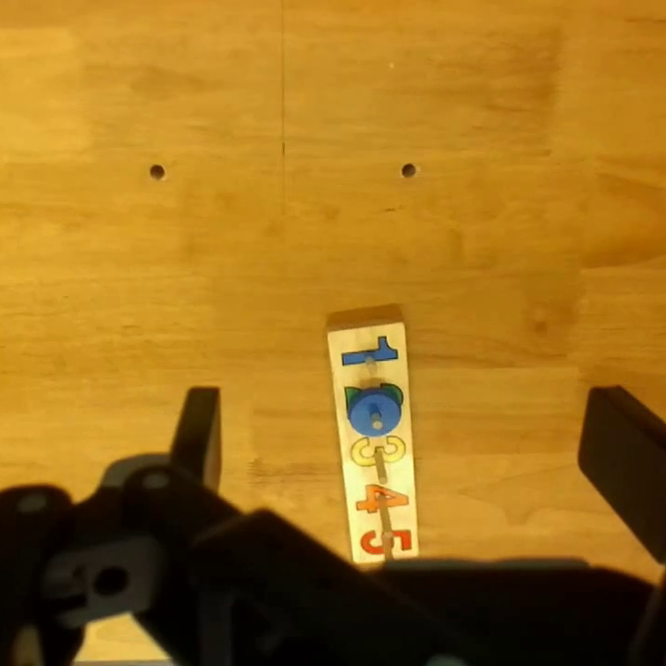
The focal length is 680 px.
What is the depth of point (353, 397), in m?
0.49
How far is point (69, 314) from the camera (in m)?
0.47
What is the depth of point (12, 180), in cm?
43.3
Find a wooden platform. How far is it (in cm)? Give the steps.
Position in the image: (346, 436)
Edge pixels: (340, 440), (411, 432)
Size in the image = sqrt((411 - 340)^2 + (440 - 432)^2) = 71 px
Physical size ≈ 5.4 cm
Depth = focal length * physical size / size in the image = 680 * 5.4 / 71 = 51.7 cm
